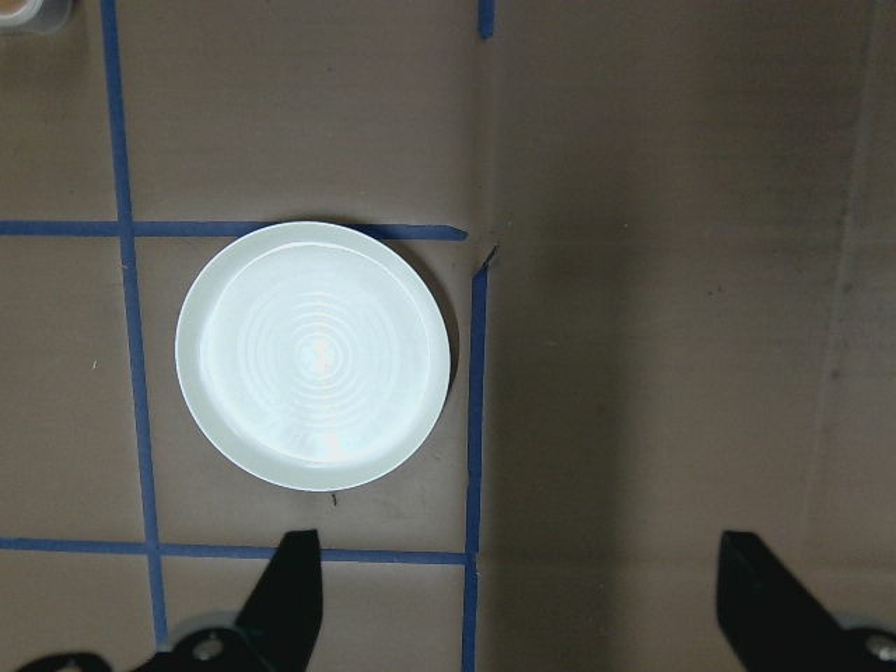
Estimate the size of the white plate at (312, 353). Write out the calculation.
Real span ≈ 18.4 cm
Edges: (178, 323), (445, 389)
Span in pixels = √((445 − 178)² + (389 − 323)²) = 275 px
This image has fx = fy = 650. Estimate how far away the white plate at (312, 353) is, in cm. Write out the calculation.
Depth = focal length × real span / span in pixels = 650 × 18.4 / 275 = 43.5 cm
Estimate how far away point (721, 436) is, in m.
0.447
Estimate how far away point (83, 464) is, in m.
0.473
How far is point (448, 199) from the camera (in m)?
0.422
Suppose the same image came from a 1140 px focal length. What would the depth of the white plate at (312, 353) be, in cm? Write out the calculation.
Depth = focal length × real span / span in pixels = 1140 × 18.4 / 275 = 76.3 cm
